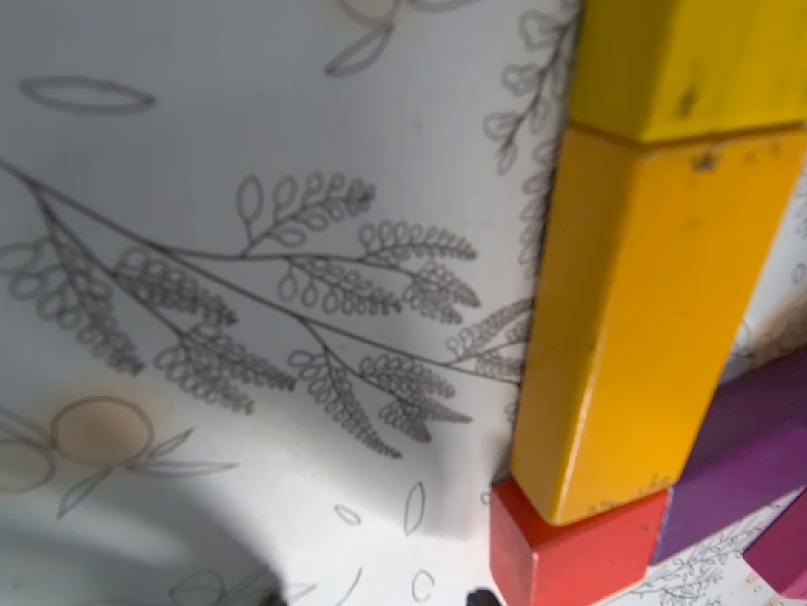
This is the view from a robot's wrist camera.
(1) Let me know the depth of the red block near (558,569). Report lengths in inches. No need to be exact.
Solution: 4
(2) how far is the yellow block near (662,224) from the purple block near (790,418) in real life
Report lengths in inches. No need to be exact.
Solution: 3
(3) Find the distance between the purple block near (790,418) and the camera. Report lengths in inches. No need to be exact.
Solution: 4
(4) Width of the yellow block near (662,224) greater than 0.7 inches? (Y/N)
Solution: Y
